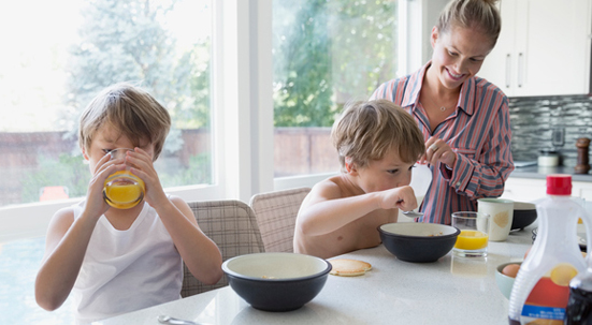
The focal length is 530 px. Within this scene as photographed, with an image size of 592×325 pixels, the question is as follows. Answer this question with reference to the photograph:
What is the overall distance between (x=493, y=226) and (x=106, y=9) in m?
1.70

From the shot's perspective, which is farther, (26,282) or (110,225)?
(26,282)

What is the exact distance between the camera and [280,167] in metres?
3.03

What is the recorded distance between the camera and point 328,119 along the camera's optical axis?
10.9 ft

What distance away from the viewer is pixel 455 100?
2002 millimetres

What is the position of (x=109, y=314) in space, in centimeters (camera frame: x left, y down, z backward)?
(41, 34, -115)

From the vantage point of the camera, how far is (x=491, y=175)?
6.14 ft

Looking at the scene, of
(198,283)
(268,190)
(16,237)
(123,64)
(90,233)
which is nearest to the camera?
(90,233)

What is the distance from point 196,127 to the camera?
102 inches

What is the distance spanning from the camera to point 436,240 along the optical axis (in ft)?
3.76

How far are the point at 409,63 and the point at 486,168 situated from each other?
2.28 m

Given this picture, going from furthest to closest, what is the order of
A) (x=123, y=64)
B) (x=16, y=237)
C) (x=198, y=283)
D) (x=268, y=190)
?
(x=268, y=190)
(x=123, y=64)
(x=16, y=237)
(x=198, y=283)

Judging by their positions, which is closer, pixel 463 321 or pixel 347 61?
pixel 463 321

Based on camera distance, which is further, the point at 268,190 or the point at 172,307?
the point at 268,190

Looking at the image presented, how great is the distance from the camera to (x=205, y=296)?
952 millimetres

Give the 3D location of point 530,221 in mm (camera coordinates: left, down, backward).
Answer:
(-692, 176, -1608)

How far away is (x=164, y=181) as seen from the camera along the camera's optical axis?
2.45 meters

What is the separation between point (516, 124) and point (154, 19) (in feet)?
9.65

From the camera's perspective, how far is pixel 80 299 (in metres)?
1.19

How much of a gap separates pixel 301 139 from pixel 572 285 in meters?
2.57

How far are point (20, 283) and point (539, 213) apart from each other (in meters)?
1.87

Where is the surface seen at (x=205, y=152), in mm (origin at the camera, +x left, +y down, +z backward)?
(454, -49, -2651)

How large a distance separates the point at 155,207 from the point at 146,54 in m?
1.36
